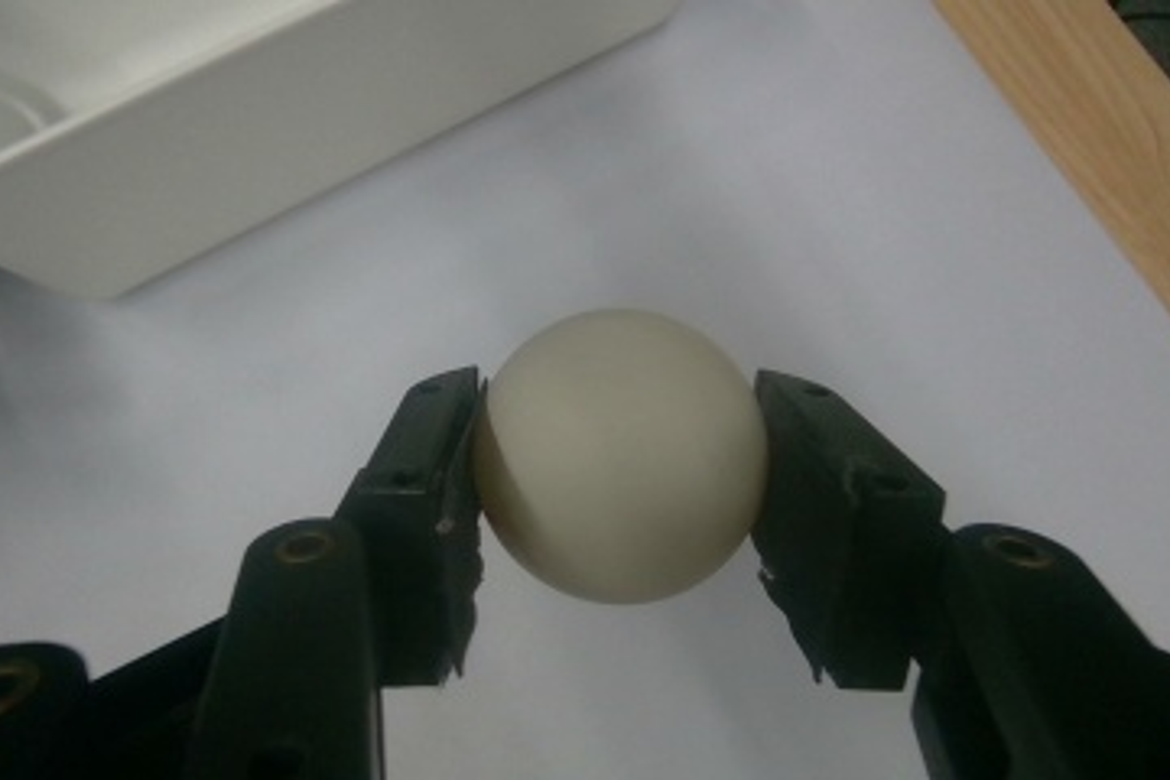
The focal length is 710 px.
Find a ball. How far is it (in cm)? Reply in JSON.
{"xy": [619, 430], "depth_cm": 8.9}
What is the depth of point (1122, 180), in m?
0.313
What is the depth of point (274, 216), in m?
0.260
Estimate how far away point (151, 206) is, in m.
0.215
